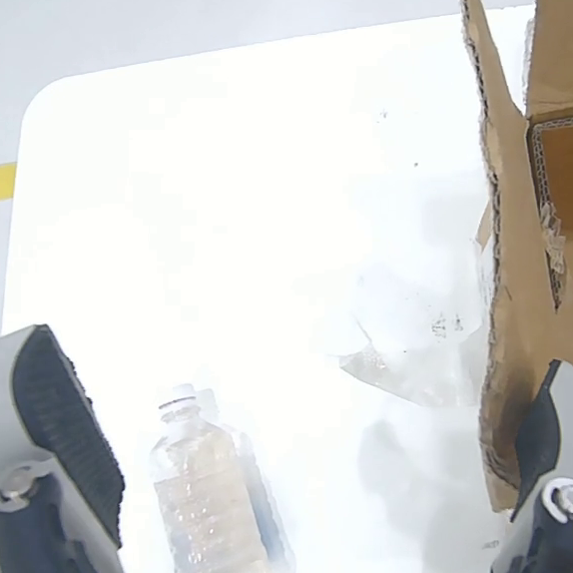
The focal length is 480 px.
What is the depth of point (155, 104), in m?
0.458
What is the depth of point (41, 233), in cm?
45.8
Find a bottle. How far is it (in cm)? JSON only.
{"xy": [202, 492], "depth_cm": 37.7}
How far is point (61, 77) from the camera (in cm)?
124.1
